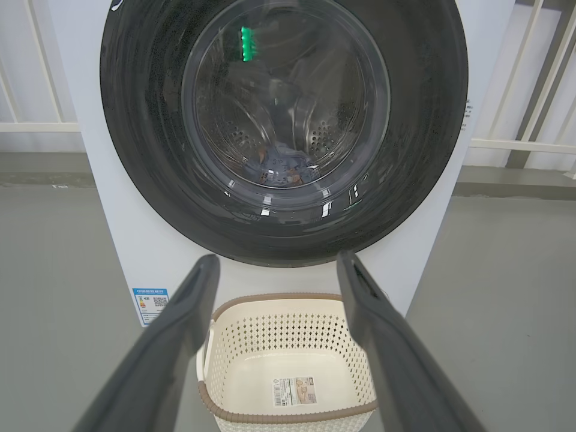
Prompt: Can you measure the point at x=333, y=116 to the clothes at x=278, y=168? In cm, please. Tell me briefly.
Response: Measured point to point, the point at x=333, y=116 and the clothes at x=278, y=168 are 11.3cm apart.

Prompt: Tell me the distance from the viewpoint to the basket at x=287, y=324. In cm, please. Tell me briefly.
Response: The distance between the lens and the basket at x=287, y=324 is 56.7cm.

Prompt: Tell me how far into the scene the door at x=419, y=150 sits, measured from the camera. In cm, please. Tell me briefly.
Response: Looking through the camera, the door at x=419, y=150 is about 39.7cm away.

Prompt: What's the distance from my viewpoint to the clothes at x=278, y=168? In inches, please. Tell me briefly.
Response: Seen from the camera, the clothes at x=278, y=168 lies at a depth of 18.1in.

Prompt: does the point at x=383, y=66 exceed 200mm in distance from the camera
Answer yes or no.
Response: Yes

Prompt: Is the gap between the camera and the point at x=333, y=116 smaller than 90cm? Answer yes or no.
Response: Yes

